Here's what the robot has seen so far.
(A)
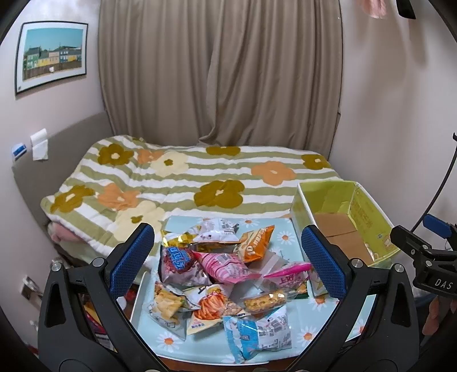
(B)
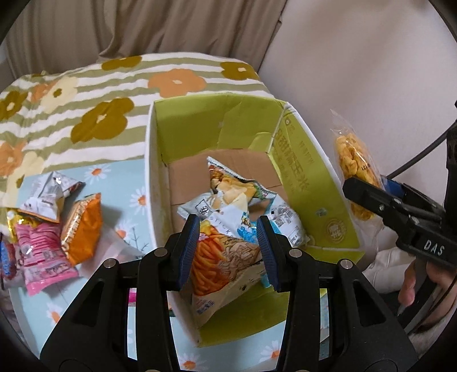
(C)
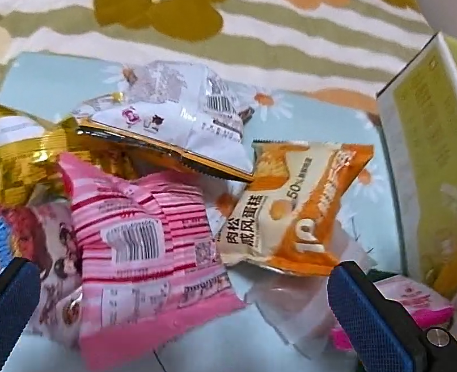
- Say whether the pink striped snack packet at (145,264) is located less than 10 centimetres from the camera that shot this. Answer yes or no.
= no
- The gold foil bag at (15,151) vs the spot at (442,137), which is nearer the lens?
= gold foil bag at (15,151)
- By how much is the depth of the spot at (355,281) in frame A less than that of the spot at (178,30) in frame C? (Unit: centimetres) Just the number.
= 53.8
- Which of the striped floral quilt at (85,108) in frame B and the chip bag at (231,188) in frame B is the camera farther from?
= striped floral quilt
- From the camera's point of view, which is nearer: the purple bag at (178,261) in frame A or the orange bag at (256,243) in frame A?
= purple bag
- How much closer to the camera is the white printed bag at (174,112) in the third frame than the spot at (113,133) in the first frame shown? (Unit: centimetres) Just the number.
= 118.8
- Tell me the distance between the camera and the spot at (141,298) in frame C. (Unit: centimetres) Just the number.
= 17.9
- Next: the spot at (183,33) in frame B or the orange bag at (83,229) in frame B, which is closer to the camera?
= orange bag at (83,229) in frame B
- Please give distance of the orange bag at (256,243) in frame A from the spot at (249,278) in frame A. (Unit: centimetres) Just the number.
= 8.6
